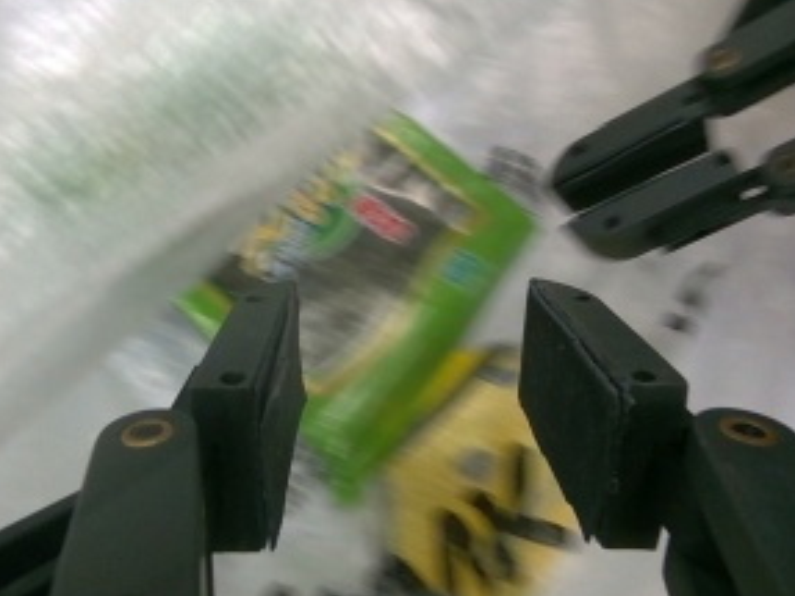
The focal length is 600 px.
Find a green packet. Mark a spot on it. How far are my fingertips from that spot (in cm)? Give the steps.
Where the fingertips would meet: at (406, 331), depth ≈ 11.4 cm
Green packet: at (397, 234), depth ≈ 19.0 cm
Forward = object depth − fingertip depth = 19.0 − 11.4 = 7.6 cm
Right of the fingertips ≈ 0.4 cm
Down from the fingertips ≈ -2.6 cm
Straight-line distance = √(forward² + right² + down²) = √(7.6² + 0.4² + (-2.6)²) = 8.0 cm
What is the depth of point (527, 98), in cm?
25.0
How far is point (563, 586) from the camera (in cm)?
17.5
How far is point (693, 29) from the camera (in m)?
0.289
